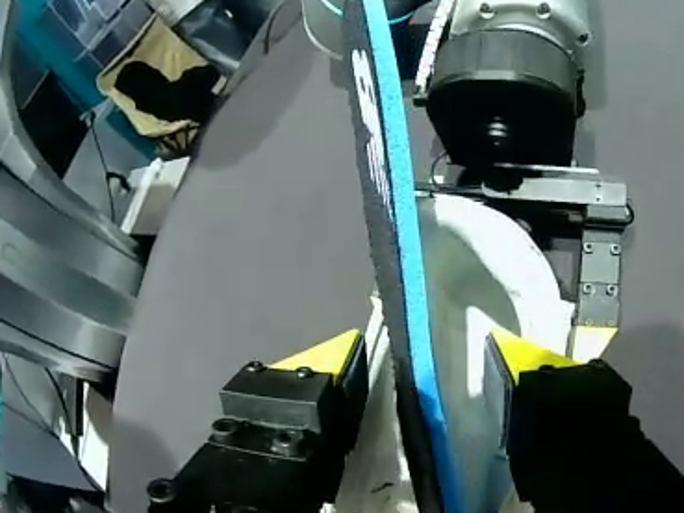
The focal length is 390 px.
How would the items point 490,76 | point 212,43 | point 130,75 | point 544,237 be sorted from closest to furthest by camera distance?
point 490,76 < point 544,237 < point 212,43 < point 130,75

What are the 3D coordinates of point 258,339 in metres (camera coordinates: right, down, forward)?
(-0.066, 0.066, 0.300)

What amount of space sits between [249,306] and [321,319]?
7.3 centimetres

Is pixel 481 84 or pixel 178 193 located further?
pixel 178 193

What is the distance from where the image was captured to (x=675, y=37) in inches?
8.18

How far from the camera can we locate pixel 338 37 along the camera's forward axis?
0.303 meters

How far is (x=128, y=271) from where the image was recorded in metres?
0.717

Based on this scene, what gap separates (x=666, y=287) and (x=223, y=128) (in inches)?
18.69

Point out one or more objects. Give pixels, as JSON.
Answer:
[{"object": "insole", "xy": [390, 247]}]

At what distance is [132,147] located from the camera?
1.122 m

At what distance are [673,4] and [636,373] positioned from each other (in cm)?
35.2

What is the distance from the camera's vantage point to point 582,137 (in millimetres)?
228

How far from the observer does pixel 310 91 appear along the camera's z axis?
40.0 cm

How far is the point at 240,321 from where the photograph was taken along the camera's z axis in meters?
0.316

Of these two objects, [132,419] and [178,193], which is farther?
[178,193]

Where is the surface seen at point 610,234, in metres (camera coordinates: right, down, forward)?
(0.131, -0.007, 0.161)

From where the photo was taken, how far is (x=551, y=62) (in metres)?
0.123

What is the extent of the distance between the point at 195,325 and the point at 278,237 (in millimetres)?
116
